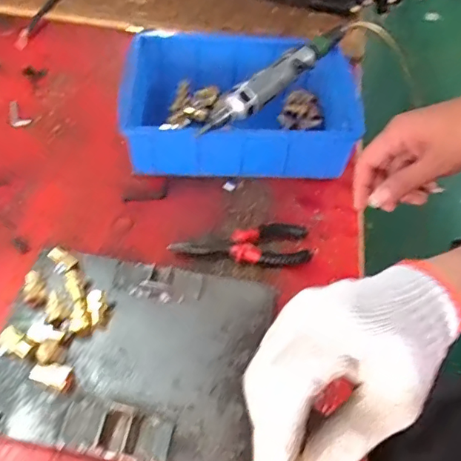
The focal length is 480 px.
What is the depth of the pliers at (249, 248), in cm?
55.4
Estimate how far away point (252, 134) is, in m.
0.61
